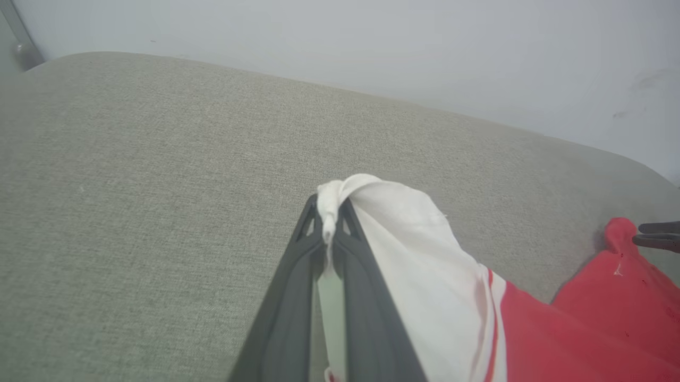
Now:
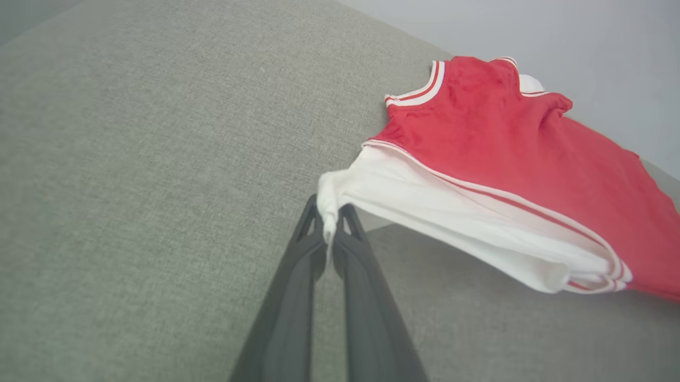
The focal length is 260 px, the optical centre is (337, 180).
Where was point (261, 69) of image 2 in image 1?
[81, 187]
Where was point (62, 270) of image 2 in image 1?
out of view
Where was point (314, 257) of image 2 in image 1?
on the gripper
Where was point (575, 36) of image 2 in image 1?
[472, 46]
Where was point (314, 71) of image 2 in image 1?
[153, 171]
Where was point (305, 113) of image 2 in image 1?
[128, 235]
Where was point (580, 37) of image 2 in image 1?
[477, 45]
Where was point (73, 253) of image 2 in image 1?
out of view
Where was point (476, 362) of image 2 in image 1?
out of view
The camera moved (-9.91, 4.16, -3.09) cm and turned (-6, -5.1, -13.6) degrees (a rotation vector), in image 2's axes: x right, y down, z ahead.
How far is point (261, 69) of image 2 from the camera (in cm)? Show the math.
In image 1: (81, 187)
Lens distortion: too large to triangulate
Depth ≈ 22.9 cm
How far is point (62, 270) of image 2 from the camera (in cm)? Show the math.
In image 1: out of view, so can't triangulate
Depth ≈ 12.1 cm
